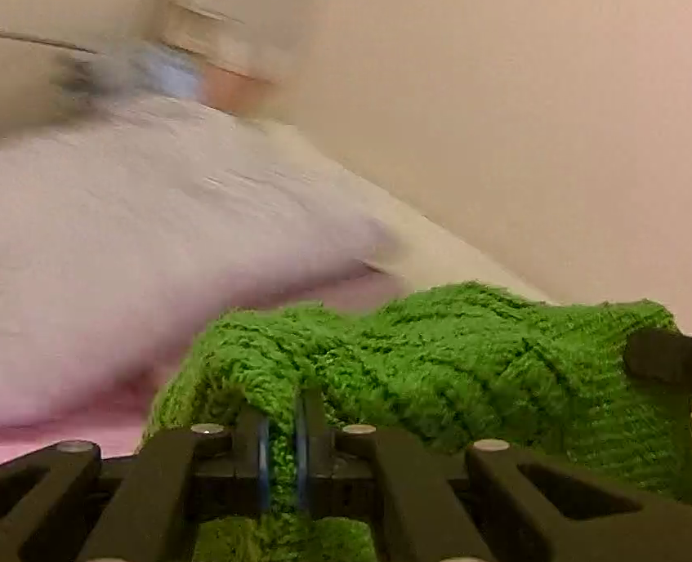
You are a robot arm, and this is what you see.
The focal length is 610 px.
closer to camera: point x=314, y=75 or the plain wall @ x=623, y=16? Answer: The plain wall @ x=623, y=16 is the nearer one.
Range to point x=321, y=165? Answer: Approximately 50.1 inches.
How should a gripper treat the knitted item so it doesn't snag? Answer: Grip gently and lift slowly
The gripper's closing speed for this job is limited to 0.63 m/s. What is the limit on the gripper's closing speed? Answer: 0.63 m/s
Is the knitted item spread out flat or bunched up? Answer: It is bunched up.
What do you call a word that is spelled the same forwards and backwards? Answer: It is called a palindrome.
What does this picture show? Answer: A dark two-fingered gripper is at a green knitted item, with a pale pillow-like object, pink fabric and a plain wall behind it.
